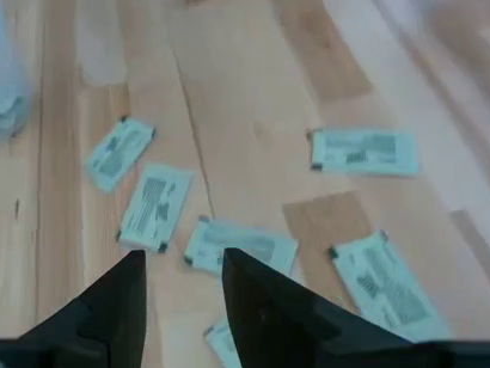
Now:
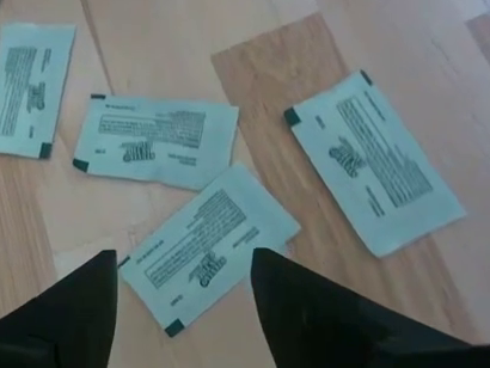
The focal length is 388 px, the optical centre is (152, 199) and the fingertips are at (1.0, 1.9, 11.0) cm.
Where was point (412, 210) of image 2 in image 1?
[413, 328]
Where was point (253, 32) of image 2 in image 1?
[310, 196]
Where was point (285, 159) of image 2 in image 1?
[327, 279]
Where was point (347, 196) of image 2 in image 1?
[369, 311]
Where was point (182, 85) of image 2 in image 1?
[261, 220]
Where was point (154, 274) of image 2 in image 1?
[230, 341]
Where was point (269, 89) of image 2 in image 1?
[318, 232]
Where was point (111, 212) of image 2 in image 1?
[204, 295]
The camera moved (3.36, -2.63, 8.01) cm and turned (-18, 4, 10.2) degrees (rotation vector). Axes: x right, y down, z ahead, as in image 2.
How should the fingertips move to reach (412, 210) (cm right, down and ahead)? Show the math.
In image 1: (413, 328)
Lens distortion: small
With the camera's turn undone = (413, 328) rotated by (18, -4, -10.2) degrees = (374, 158)
Disparity in y = 158 - 210 = -52 px
Pixels from centre = 158 - 199 = -41 px
Depth = (focal length × move down - pixels from centre × move ahead) / disparity = (388 × (-2.63) - (-41) × 8.01) / (-52) = (-1020.44 - (-328.41)) / (-52) = -692.03 / (-52) = 13.3 cm
Right of the camera = (x - centre x) × depth / focal length = (412 - 152) × 13.3 / 388 = 8.9 cm
Down from the camera = (y - centre y) × depth / focal length = (210 - 199) × 13.3 / 388 = 0.4 cm
From the fingertips = (right, down, depth) - fingertips = (8.9, 0.4, 13.3) - (1.0, 1.9, 11.0) = (7.9, -1.5, 2.3) cm
Between the fingers? no
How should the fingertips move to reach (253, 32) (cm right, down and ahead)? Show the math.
In image 1: (310, 196)
Lens distortion: small
With the camera's turn undone = (310, 196) rotated by (18, -4, -10.2) degrees = (274, 44)
Disparity in x = 274 - 253 = 21 px
Pixels from centre = 274 - 152 = 122 px
Depth = (focal length × move right - pixels from centre × move ahead) / disparity = (388 × 3.36 - 122 × 8.01) / 21 = (1303.68 - 977.22) / 21 = 326.46 / 21 = 15.5 cm
Right of the camera = (x - centre x) × depth / focal length = (253 - 152) × 15.5 / 388 = 4.0 cm
Down from the camera = (y - centre y) × depth / focal length = (32 - 199) × 15.5 / 388 = -6.7 cm
From the fingertips = (right, down, depth) - fingertips = (4.0, -6.7, 15.5) - (1.0, 1.9, 11.0) = (3.0, -8.6, 4.5) cm
Between the fingers? no
